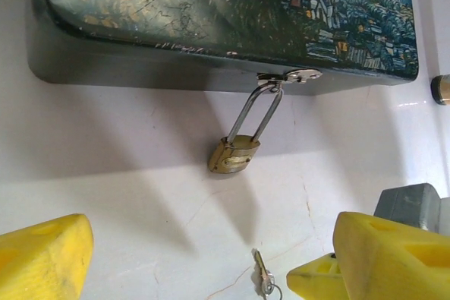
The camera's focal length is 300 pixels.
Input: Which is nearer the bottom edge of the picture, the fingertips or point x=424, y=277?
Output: point x=424, y=277
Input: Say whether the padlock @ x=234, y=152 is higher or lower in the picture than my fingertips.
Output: higher
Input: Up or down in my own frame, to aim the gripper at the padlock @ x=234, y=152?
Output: down
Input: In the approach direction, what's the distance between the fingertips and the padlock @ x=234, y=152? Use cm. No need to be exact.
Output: 10
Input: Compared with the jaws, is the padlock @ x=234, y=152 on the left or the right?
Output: right
